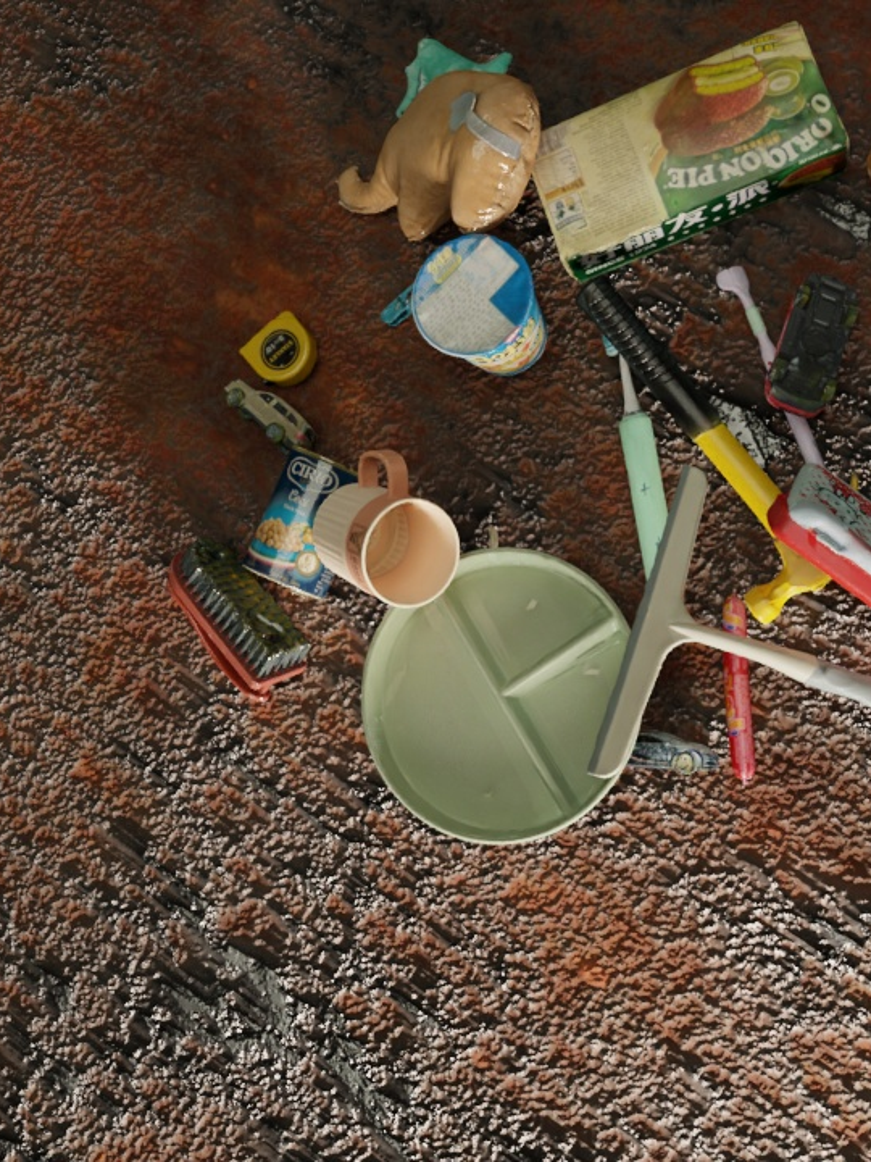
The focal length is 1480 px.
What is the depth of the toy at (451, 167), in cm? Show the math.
Edges: (339, 177), (532, 176)
True span parallel to the image plane ≈ 15.8 cm
Apparent span = √((532 - 339)² + (177 - 176)²) = 193 px
Distance from the camera = focal length · true span / apparent span = 1480 · 15.8 / 193 = 121.2 cm
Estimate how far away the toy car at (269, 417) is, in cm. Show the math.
Edges: (230, 382), (310, 448)
True span parallel to the image plane ≈ 8.9 cm
Apparent span = √((310 - 230)² + (448 - 382)²) = 104 px
Distance from the camera = focal length · true span / apparent span = 1480 · 8.9 / 104 = 126.7 cm
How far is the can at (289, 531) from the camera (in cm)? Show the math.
Edges: (331, 459), (280, 585)
True span parallel to the image plane ≈ 11.2 cm
Apparent span = √((331 - 280)² + (585 - 459)²) = 136 px
Distance from the camera = focal length · true span / apparent span = 1480 · 11.2 / 136 = 121.9 cm
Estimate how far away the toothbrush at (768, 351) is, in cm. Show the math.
Edges: (726, 268), (823, 465)
True span parallel to the image plane ≈ 17.4 cm
Apparent span = √((823 - 726)² + (465 - 268)²) = 220 px
Distance from the camera = focal length · true span / apparent span = 1480 · 17.4 / 220 = 117.1 cm
